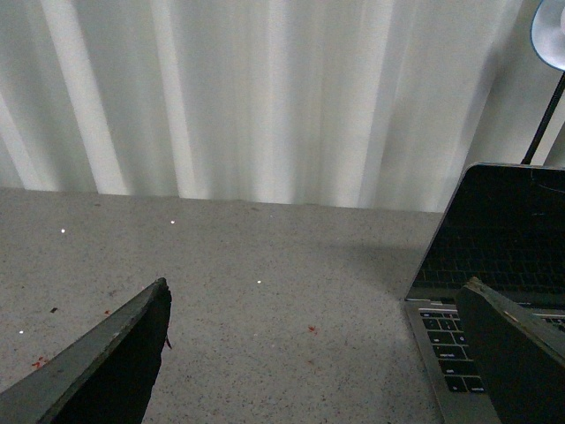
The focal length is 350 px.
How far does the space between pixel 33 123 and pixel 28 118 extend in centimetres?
1.0

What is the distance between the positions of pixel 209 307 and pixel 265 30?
384 mm

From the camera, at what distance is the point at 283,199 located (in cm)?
64.5

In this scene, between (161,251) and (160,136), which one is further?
(160,136)

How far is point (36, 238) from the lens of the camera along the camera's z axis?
529 mm

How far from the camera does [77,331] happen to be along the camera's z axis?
38.8cm

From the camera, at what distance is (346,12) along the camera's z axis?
487 mm

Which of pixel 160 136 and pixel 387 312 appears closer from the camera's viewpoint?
pixel 387 312

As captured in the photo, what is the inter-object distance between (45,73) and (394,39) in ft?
1.800

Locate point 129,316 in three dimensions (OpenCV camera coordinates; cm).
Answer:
(-3.4, 2.2, 7.9)

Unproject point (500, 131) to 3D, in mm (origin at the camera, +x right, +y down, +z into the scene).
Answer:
(364, -143, 580)

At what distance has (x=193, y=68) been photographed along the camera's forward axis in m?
0.532

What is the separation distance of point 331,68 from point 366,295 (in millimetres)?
338

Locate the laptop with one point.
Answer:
[494, 256]

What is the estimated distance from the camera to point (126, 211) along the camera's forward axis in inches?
23.83

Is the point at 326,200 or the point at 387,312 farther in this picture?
the point at 326,200

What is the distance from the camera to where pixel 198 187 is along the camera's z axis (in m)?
0.635

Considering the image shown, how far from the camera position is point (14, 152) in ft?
2.028
